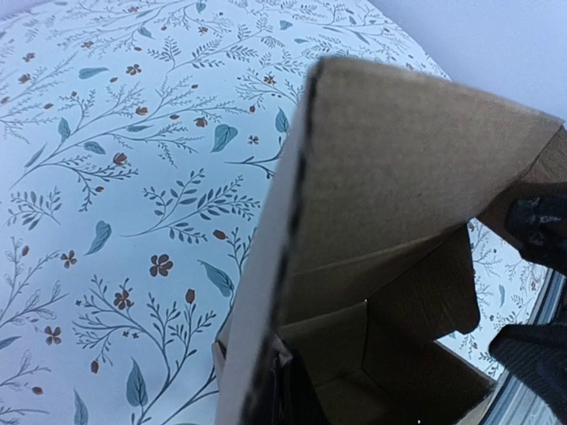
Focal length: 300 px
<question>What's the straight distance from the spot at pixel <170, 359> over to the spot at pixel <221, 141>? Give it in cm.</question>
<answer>Close to 17.6 cm.</answer>
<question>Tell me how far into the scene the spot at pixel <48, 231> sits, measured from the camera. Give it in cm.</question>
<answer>17.5 cm.</answer>
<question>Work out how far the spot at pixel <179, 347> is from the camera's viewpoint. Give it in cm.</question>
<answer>Roughly 17.4 cm from the viewpoint.</answer>
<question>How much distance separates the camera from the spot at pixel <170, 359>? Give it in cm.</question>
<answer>I'd say 16.9 cm.</answer>
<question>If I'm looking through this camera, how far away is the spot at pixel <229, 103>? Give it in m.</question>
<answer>I'd say 0.271 m.</answer>
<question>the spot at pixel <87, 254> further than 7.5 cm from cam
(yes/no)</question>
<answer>Yes</answer>
